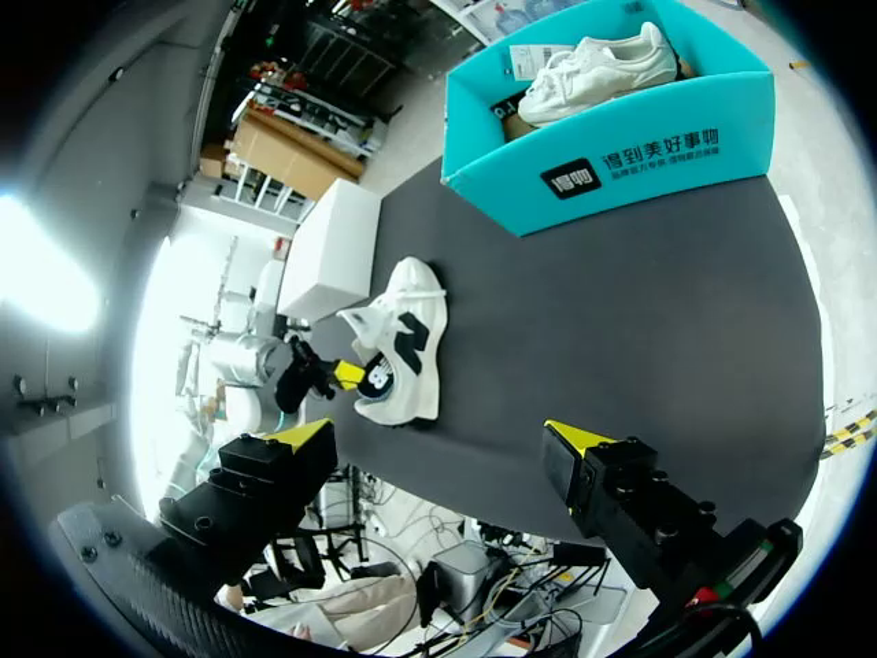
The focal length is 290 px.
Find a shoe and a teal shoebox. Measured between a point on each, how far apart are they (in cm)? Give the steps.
Shoe: pixel (400, 328), depth ≈ 44.4 cm
Teal shoebox: pixel (598, 144), depth ≈ 20.6 cm
Gap across the image ≈ 27.4 cm
Depth gap = 44.4 - 20.6 = 23.8 cm
Straight-line distance = √(gap across the image² + depth gap²) = √(27.4² + 23.8²) = 36.3 cm
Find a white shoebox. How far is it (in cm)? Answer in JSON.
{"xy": [326, 277], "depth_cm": 60.6}
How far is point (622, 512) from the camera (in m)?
0.046
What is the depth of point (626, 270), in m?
0.280
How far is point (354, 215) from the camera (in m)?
0.681
